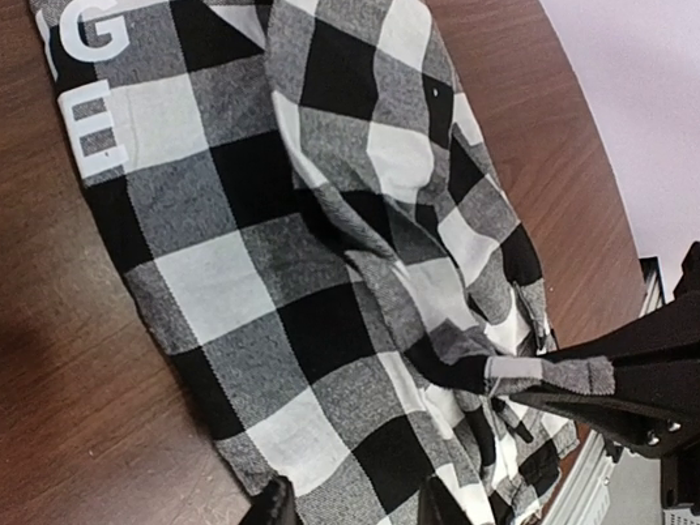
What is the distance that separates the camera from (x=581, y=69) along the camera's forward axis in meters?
0.47

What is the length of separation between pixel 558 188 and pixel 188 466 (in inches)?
14.77

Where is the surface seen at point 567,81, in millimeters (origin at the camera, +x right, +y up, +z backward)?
(255, 213, -445)

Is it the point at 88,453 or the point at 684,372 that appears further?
the point at 88,453

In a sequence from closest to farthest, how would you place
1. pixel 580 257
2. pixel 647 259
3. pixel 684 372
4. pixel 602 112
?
1. pixel 684 372
2. pixel 580 257
3. pixel 602 112
4. pixel 647 259

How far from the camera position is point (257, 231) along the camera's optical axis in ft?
0.59

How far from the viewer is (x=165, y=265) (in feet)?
0.50

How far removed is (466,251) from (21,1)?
0.27 meters

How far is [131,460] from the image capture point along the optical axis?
0.484 feet

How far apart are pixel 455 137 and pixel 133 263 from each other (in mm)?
206

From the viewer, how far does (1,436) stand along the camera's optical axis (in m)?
0.12

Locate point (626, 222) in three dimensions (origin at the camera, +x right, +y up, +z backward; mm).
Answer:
(365, 54, -502)

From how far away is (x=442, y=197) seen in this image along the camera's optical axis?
248 millimetres

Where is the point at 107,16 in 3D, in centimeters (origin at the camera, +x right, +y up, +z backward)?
(-10.2, 10.4, -14.6)

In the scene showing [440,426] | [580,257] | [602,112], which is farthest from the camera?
[602,112]

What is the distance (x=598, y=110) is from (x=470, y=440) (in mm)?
470

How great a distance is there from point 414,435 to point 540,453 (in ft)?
0.48

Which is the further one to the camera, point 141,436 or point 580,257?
point 580,257

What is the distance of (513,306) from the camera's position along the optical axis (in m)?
0.27

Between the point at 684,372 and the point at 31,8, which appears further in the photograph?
the point at 31,8

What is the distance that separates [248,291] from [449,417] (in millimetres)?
143

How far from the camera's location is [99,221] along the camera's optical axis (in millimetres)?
148

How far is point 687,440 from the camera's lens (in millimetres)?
117
